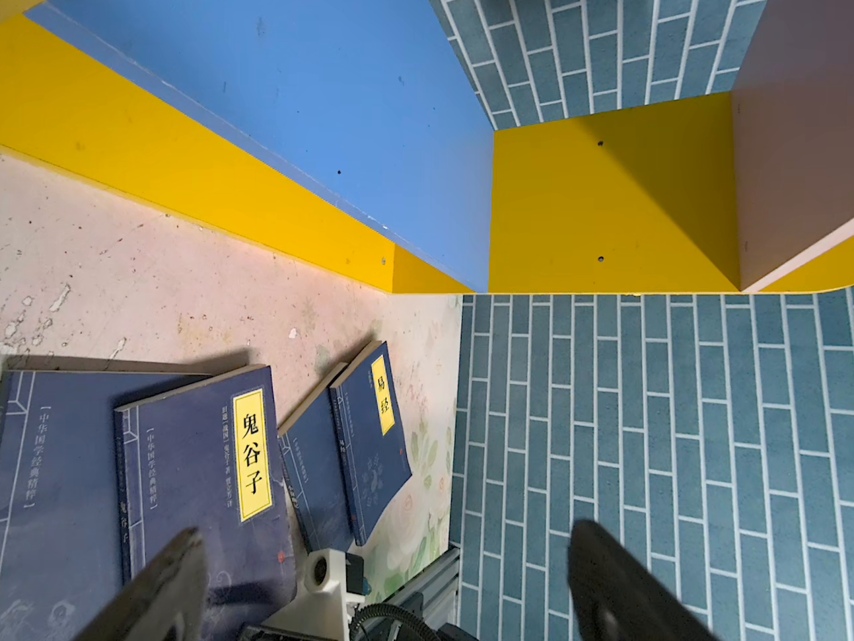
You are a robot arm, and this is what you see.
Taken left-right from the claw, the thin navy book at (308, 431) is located 0.07 metres to the left.
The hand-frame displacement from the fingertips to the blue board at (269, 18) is 0.05 metres to the left, 0.10 metres up and 0.17 metres forward.
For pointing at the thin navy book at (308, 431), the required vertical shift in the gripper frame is down.
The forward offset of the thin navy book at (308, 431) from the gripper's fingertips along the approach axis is 0.28 metres.
